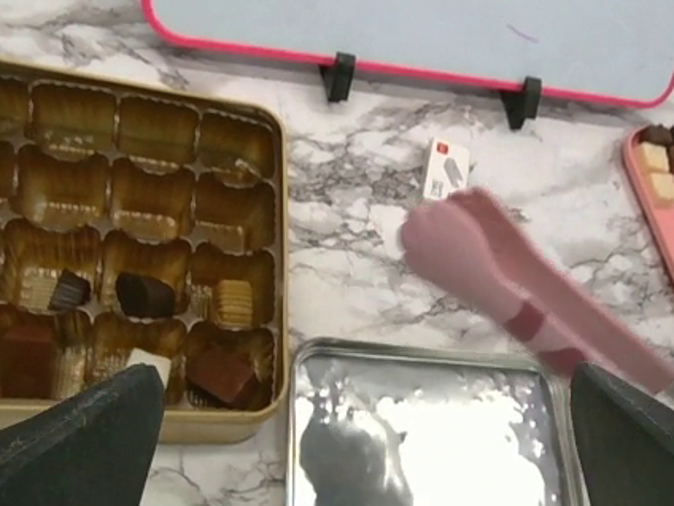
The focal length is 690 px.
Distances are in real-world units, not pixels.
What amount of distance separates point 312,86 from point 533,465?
0.974ft

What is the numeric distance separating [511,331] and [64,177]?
245 millimetres

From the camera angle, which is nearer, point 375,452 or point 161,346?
point 161,346

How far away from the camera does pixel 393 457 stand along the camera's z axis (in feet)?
1.273

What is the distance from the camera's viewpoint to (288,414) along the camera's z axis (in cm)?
38.2

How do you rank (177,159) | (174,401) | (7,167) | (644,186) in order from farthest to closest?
(644,186)
(177,159)
(7,167)
(174,401)

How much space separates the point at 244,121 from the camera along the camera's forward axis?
40.5 cm

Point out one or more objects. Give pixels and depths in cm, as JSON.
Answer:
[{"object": "small white tag card", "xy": [445, 167], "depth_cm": 48.0}]

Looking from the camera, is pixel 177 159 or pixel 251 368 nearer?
pixel 251 368

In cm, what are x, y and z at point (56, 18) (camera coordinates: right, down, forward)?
(-17.6, -14.7, 45.8)

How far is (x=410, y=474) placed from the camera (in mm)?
386

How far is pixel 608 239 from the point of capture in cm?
52.0

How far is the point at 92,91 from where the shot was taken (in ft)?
1.247

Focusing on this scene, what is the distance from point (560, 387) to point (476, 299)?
7.91 inches

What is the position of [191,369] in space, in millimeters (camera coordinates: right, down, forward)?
(-73, 60, 355)

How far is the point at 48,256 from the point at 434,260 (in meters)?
0.202

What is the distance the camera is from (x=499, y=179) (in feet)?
1.682

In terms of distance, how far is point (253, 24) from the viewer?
457 mm
